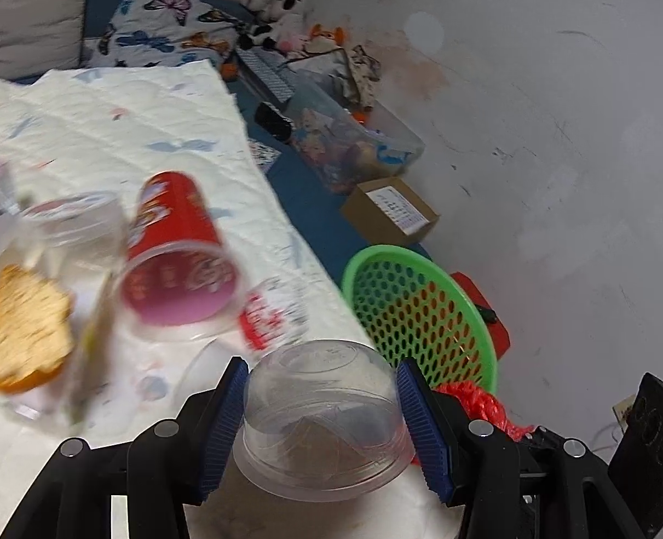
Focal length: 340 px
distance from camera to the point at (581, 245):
75.5 cm
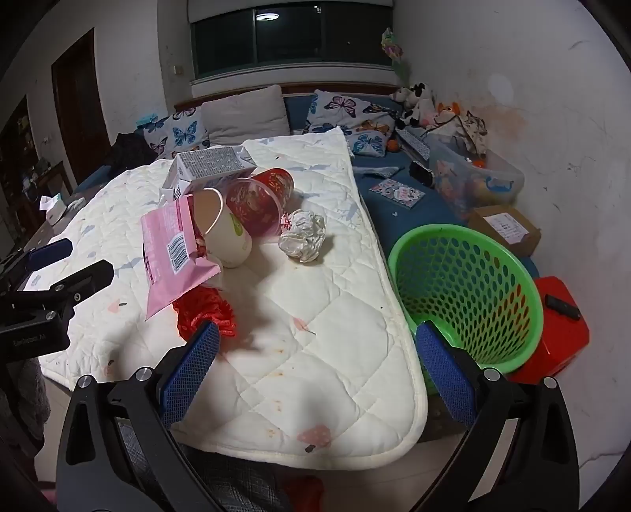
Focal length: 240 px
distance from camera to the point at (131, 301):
23.8 cm
